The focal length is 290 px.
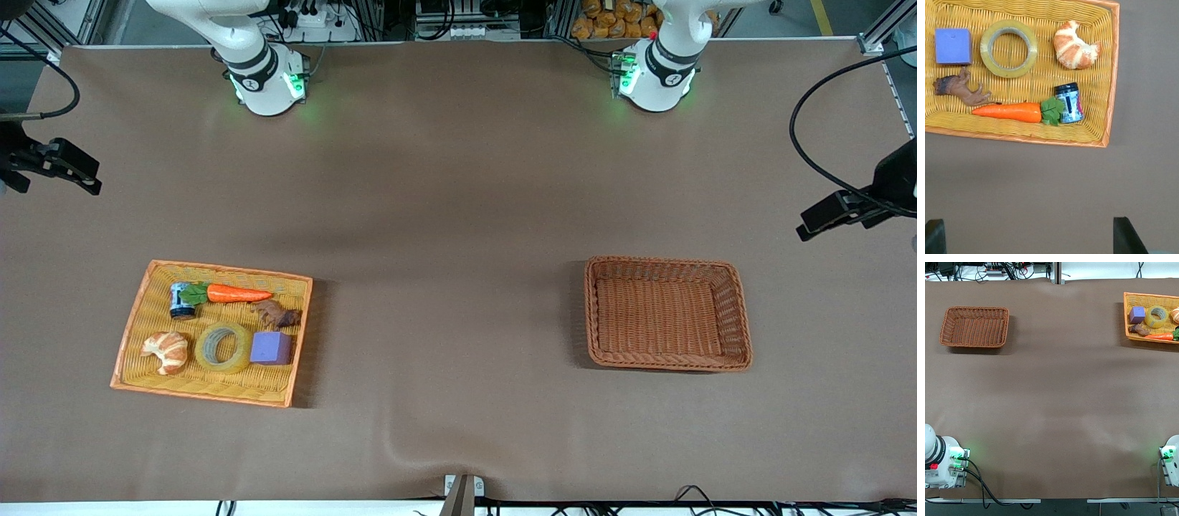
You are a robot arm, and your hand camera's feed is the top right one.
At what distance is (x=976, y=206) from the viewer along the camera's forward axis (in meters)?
0.627

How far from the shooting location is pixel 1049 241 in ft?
2.151

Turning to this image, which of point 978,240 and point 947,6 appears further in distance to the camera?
point 978,240

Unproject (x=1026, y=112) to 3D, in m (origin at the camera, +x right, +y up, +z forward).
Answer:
(-0.051, 0.030, 0.585)

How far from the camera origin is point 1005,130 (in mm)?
568

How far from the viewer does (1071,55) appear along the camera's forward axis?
0.562 meters

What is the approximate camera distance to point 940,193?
615 mm

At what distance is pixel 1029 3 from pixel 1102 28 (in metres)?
0.153

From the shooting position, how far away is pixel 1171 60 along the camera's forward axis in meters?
0.636

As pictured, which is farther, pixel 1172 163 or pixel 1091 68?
pixel 1172 163

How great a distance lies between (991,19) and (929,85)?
185 mm

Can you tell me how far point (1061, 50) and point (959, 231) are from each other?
44.4 cm

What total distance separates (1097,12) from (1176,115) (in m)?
0.293

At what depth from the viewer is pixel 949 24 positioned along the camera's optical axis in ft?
1.870

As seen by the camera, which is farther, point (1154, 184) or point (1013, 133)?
point (1154, 184)

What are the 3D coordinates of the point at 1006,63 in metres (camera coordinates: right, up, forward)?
(-0.096, 0.134, 0.598)

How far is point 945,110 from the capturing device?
1.934ft

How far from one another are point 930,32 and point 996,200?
0.373 meters

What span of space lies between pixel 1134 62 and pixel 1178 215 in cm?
37.4

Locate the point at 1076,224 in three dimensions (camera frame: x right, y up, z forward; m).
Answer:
(0.055, -0.220, 0.658)

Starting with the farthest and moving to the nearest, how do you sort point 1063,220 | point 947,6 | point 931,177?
point 1063,220, point 931,177, point 947,6

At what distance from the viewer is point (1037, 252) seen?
655mm

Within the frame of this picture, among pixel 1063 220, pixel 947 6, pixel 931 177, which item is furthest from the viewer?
pixel 1063 220
